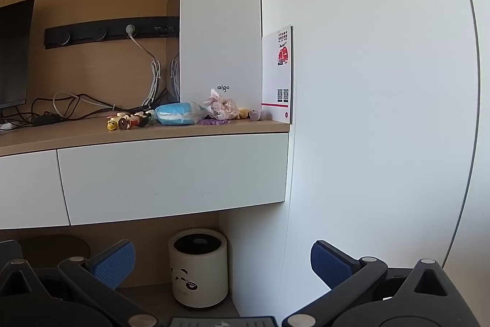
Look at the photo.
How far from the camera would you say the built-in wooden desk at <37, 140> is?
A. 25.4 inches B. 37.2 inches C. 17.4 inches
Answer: C
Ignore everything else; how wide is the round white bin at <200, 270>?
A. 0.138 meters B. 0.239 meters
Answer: B
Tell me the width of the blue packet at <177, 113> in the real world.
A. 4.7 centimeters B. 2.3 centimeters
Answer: A
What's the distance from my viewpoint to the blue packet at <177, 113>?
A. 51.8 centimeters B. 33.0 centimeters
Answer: A
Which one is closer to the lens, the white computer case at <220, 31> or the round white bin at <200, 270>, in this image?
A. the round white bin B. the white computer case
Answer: B
